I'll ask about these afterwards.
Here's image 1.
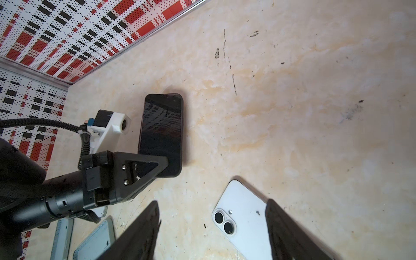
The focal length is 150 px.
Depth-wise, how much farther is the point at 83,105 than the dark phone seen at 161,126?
Taking the dark phone seen at 161,126 as the reference, the point at 83,105 is farther away by 26.0 centimetres.
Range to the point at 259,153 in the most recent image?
The scene depth at the point at 259,153 in the most recent image is 21.5 centimetres.
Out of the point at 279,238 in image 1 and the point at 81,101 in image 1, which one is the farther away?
For the point at 279,238 in image 1 versus the point at 81,101 in image 1, the deeper object is the point at 81,101 in image 1.
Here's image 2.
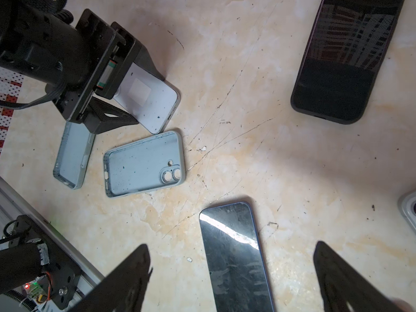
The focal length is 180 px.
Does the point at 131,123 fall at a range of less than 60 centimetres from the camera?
Yes
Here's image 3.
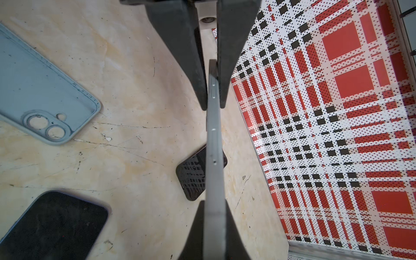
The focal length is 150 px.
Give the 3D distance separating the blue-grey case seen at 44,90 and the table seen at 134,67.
A straight line from the blue-grey case seen at 44,90 to the table seen at 134,67 would be 13.0 centimetres long.
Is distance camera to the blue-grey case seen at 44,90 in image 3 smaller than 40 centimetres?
Yes
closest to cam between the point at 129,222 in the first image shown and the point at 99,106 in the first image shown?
In the comparison between the point at 129,222 in the first image shown and the point at 99,106 in the first image shown, the closer to the camera is the point at 129,222 in the first image shown.
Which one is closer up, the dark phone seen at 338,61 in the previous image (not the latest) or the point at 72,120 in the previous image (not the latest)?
Of the dark phone seen at 338,61 in the previous image (not the latest) and the point at 72,120 in the previous image (not the latest), the one in front from the camera's view is the dark phone seen at 338,61 in the previous image (not the latest).
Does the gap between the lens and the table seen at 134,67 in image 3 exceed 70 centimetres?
No
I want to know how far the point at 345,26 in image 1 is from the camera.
Seen from the camera, the point at 345,26 in image 1 lies at a depth of 20.0 centimetres.
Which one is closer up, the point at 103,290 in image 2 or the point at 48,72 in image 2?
Of the point at 103,290 in image 2 and the point at 48,72 in image 2, the one in front from the camera's view is the point at 103,290 in image 2.
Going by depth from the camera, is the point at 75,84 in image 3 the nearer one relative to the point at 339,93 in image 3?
Yes
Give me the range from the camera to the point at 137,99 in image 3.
Relative to the camera, the point at 137,99 in image 3 sits at a depth of 26.0 centimetres.
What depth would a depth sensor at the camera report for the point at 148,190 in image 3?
The camera sees the point at 148,190 in image 3 at a depth of 23.6 centimetres.
